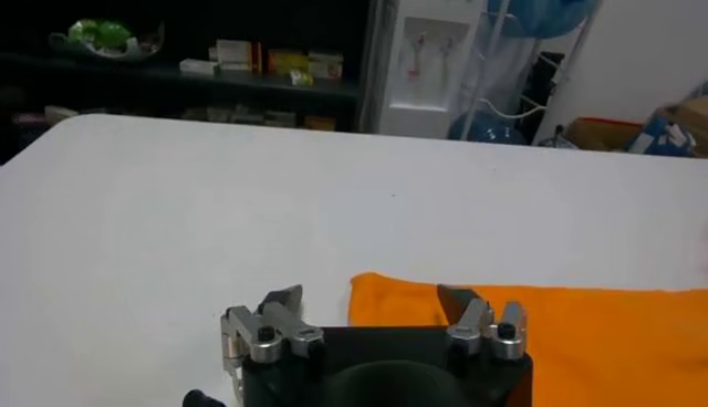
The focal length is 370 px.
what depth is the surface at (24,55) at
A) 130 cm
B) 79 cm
A
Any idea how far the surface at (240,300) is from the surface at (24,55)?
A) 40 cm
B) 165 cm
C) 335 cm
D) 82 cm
B
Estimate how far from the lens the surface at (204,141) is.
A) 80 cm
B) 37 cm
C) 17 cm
B
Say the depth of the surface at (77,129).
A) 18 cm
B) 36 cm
B
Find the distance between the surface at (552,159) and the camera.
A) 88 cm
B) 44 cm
B
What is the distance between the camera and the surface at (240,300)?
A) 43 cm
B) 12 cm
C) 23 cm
C
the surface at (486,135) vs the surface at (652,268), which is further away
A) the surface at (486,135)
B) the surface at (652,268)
A
